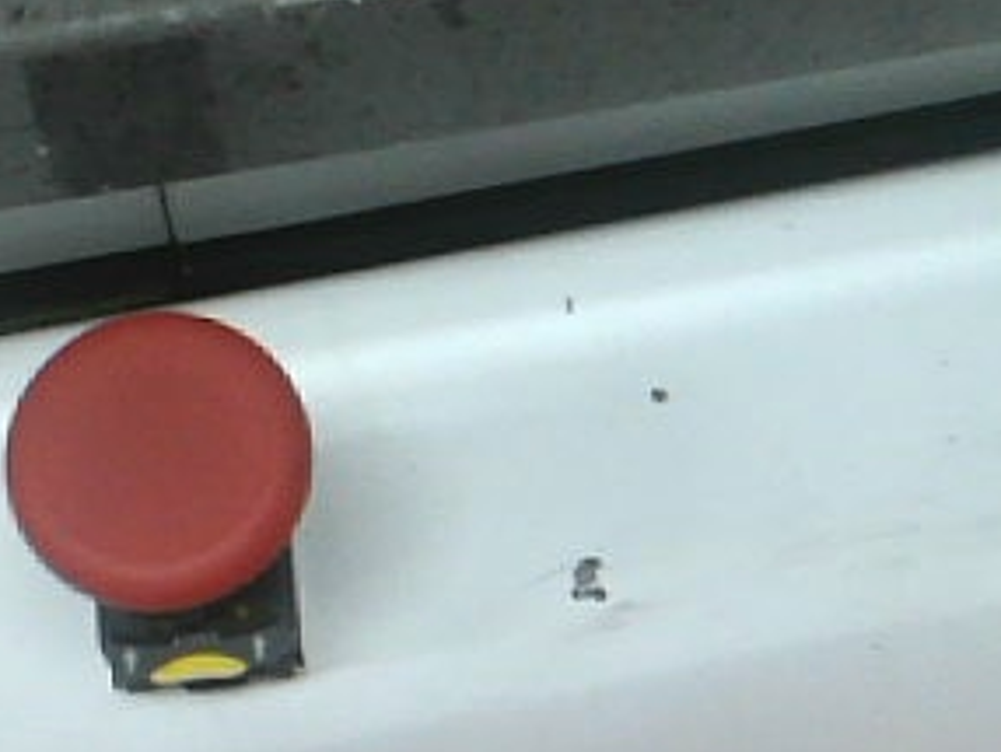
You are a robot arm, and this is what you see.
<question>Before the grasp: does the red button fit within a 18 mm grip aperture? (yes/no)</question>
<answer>no</answer>
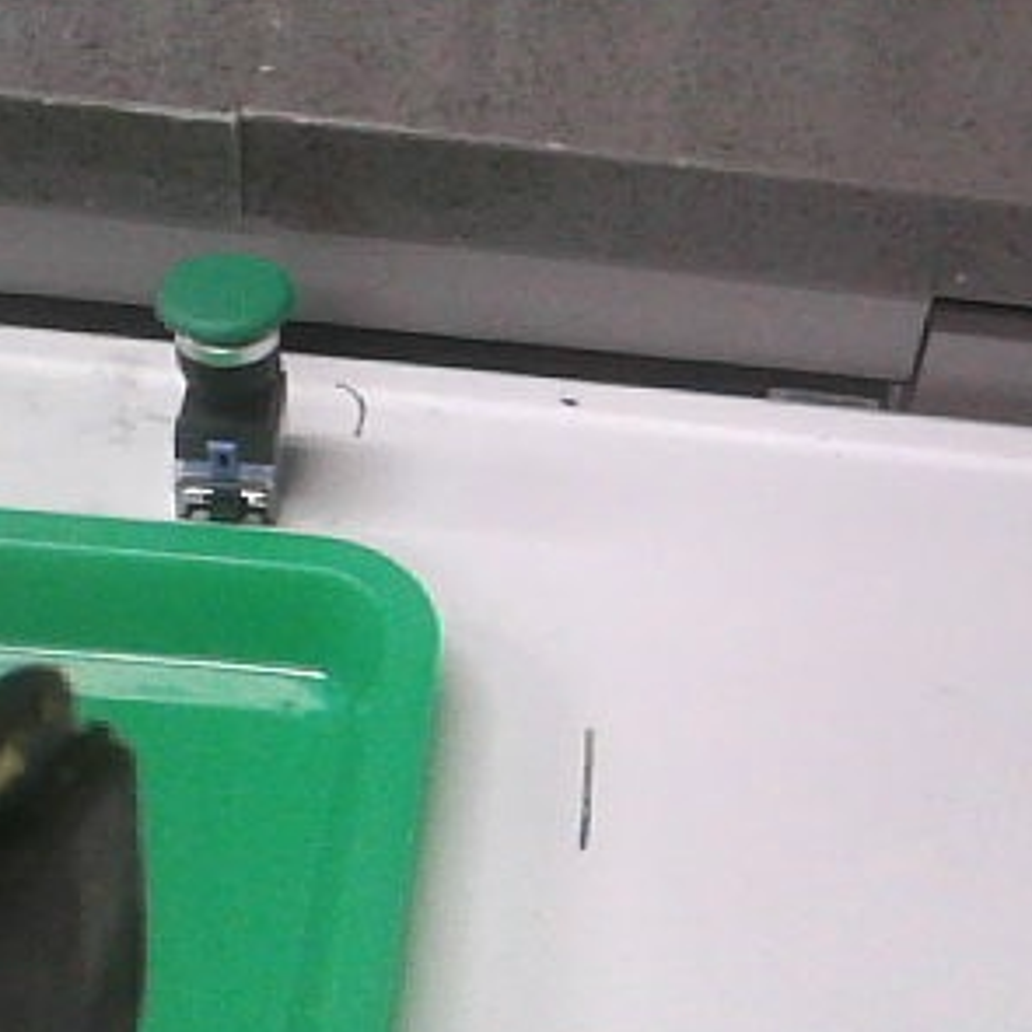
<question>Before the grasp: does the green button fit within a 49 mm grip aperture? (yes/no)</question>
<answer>yes</answer>
